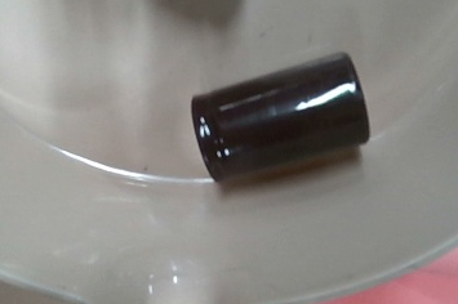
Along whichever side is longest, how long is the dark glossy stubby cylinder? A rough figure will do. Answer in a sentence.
It's 6 cm long.
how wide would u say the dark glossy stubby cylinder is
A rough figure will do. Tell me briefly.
3 cm wide.
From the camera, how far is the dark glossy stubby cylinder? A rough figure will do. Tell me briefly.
17 cm or so.
